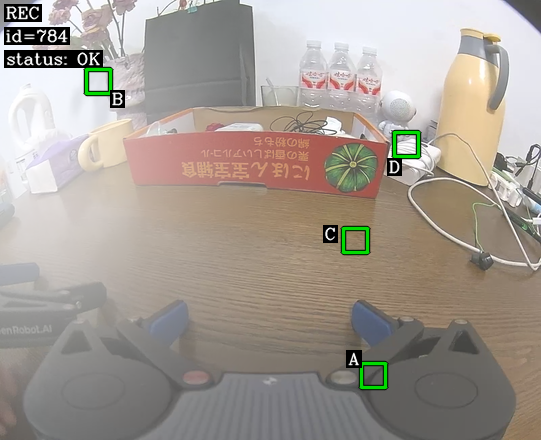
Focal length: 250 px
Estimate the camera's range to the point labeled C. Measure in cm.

21.9 cm

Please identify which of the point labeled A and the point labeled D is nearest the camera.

the point labeled A

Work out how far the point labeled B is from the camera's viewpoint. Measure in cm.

55.6 cm

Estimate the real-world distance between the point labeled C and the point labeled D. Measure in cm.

27.3 cm

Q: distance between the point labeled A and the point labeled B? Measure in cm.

97.0 cm

